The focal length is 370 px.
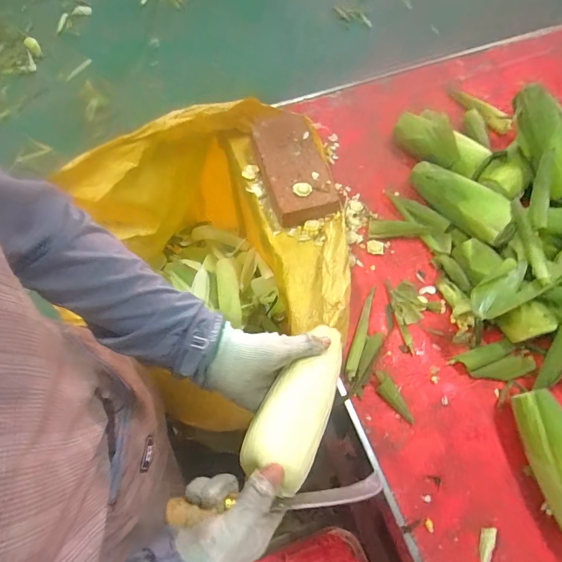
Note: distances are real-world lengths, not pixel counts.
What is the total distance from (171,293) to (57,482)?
0.189m

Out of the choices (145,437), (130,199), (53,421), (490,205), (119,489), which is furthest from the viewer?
(130,199)

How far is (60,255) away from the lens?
30.4 centimetres

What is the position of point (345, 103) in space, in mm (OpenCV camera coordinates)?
(140, -402, 863)

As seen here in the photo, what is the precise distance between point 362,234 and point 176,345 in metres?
0.452

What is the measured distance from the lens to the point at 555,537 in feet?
1.641

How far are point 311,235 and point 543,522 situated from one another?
52.4 centimetres

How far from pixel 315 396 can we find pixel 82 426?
22.4 centimetres

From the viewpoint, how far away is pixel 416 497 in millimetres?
517

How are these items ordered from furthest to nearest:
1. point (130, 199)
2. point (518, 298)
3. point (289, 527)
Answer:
point (289, 527) > point (130, 199) > point (518, 298)

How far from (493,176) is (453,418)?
1.404 feet

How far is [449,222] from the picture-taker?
67.6 cm

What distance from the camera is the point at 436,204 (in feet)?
2.271

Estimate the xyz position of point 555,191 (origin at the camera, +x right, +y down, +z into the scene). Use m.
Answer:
(0.441, -0.144, 0.642)

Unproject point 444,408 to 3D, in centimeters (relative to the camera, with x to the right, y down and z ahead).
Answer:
(24.2, 19.2, 57.0)

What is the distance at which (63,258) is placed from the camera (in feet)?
1.003

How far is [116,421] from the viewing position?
0.386m

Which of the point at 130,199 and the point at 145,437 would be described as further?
the point at 130,199

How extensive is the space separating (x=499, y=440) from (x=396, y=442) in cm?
14.5

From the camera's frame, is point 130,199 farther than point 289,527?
No

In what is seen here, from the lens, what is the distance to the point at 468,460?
1.764 feet

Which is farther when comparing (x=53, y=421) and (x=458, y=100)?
(x=458, y=100)

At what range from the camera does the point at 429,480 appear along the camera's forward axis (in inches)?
20.72
